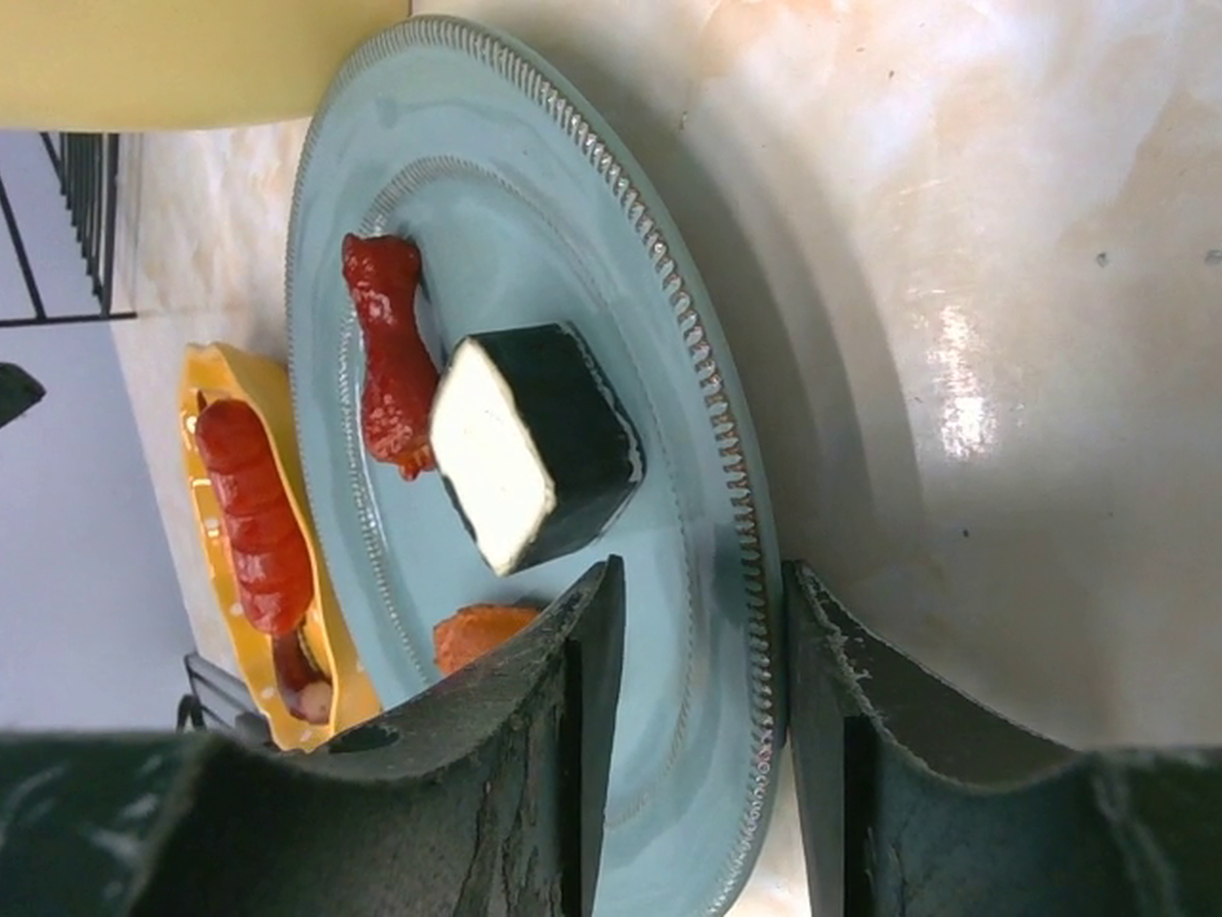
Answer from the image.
Q: Can u tell how long the sausage at pixel (270, 558) is
Measure in m.
A: close to 0.092 metres
Q: Before I do anything, I need to know how wide the sausage at pixel (270, 558) is. Measure in m.
A: Just about 0.027 metres.
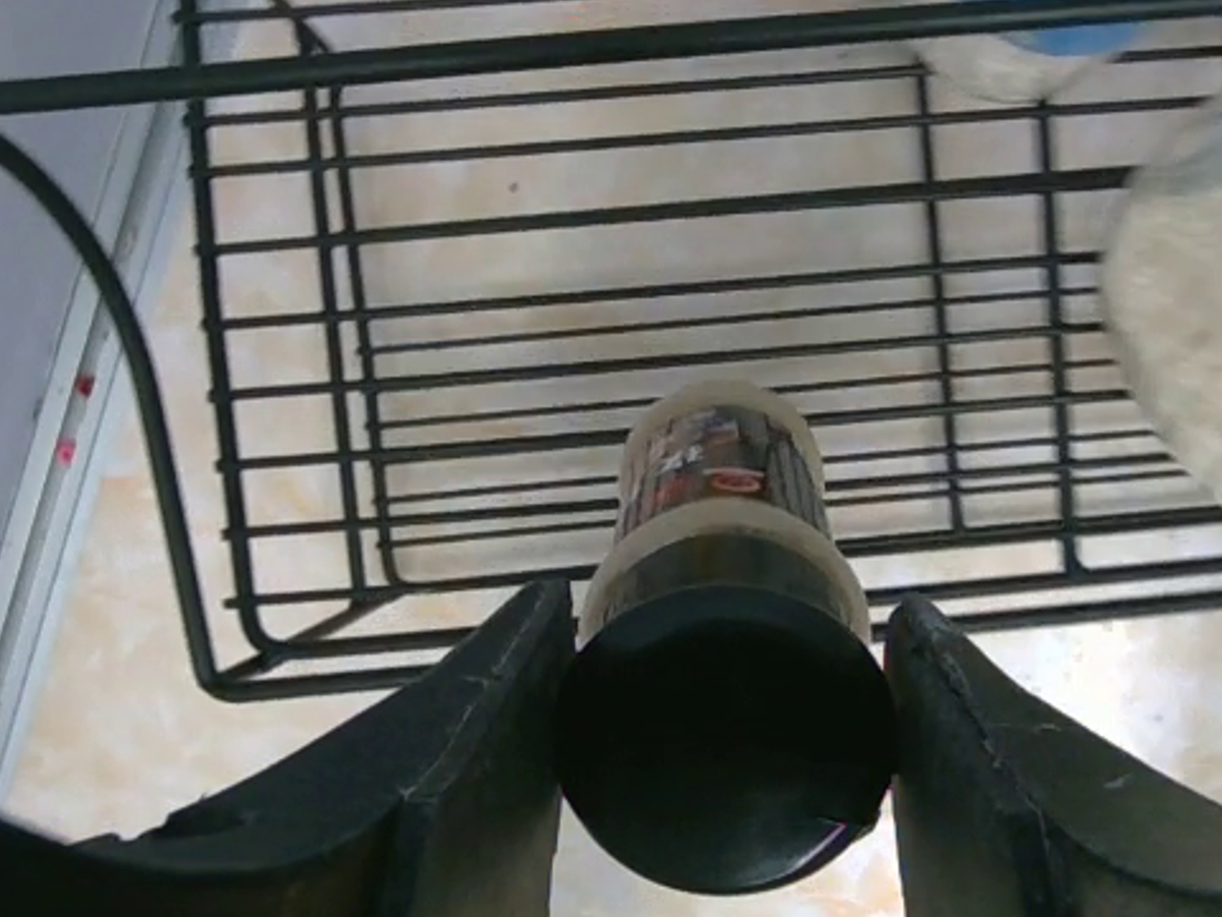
Q: Before I do anything, I need to know how wide the small spice jar at pixel (724, 706) is. Measure in m.
A: Just about 0.032 metres.
